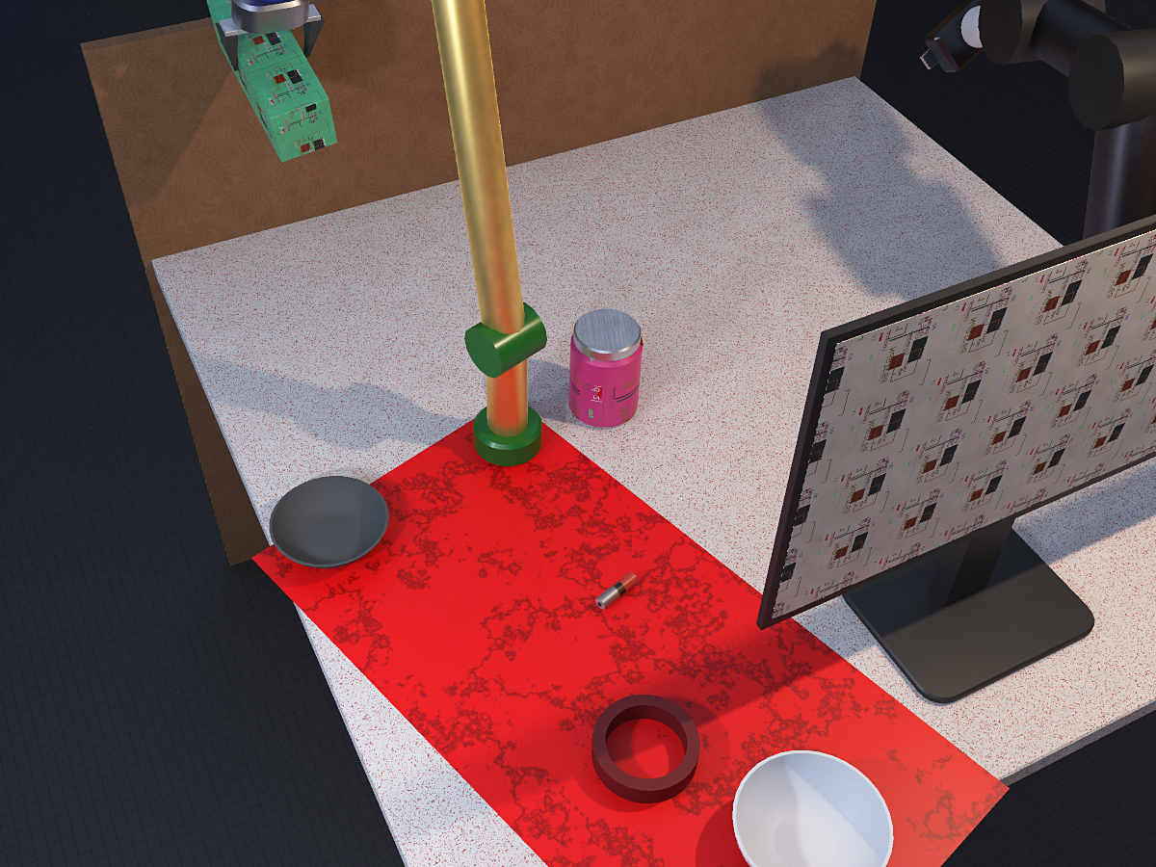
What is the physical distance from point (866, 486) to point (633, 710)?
1.085 feet

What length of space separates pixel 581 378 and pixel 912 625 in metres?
0.448

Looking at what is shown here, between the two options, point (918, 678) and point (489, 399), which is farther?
point (489, 399)

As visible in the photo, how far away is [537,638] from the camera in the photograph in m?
1.252

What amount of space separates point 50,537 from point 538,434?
1163mm

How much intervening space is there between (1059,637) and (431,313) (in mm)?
835

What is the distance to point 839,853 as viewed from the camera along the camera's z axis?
3.601 feet

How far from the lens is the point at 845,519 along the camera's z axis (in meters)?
1.030

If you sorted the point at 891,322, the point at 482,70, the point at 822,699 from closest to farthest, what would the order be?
the point at 891,322 → the point at 482,70 → the point at 822,699

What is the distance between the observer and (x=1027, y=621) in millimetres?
1270

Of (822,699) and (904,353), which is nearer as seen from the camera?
(904,353)

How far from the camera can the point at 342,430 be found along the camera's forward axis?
56.89 inches

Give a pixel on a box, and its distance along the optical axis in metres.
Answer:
[280,89], 1.345 metres

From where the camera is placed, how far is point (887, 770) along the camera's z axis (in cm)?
116.0

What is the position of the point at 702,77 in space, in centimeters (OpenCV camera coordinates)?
(18.9, -53.9, 188.1)

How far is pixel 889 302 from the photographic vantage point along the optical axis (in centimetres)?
163.2

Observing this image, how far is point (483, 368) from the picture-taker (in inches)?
52.01

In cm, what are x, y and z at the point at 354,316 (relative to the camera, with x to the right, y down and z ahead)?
(-28.6, -14.9, 158.4)
